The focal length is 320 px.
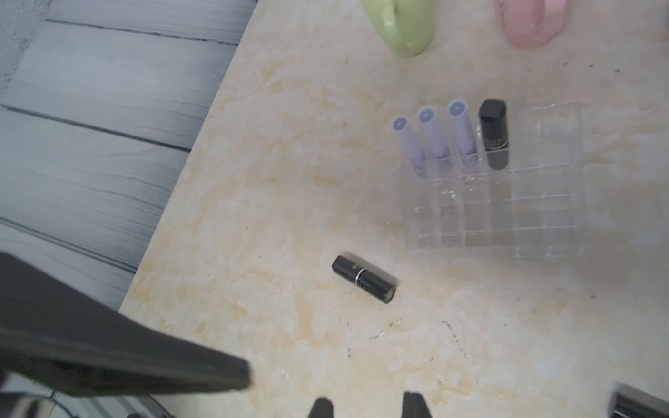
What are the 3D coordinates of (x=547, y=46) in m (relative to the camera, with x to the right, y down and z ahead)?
(0.229, -0.162, 0.330)

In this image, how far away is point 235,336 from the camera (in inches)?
16.35

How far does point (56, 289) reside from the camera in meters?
0.089

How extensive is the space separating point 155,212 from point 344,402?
1.580 feet

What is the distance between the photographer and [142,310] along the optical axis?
524mm

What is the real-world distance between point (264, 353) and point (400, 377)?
0.557 feet

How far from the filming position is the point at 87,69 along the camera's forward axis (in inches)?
20.66

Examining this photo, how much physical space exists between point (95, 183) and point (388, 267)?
49.6 centimetres

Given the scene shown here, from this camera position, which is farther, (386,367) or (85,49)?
(85,49)

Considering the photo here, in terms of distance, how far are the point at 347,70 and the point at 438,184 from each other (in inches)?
9.03

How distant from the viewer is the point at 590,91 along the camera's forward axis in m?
0.293

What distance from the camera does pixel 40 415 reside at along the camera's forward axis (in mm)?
112

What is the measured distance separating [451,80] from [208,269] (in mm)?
406

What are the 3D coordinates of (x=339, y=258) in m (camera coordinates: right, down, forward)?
(0.007, 0.053, 0.358)

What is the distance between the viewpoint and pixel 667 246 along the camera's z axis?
0.228 meters

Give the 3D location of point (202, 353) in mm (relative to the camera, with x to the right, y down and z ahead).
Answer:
(-40, 41, 99)

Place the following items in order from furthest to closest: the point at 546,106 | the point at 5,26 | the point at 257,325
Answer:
the point at 5,26 > the point at 257,325 > the point at 546,106

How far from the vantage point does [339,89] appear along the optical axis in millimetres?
466

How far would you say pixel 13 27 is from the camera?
0.464m

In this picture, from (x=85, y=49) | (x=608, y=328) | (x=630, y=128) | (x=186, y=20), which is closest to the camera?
(x=608, y=328)

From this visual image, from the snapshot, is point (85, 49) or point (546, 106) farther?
point (85, 49)

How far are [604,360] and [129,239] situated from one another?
2.229 ft

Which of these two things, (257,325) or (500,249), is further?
(257,325)
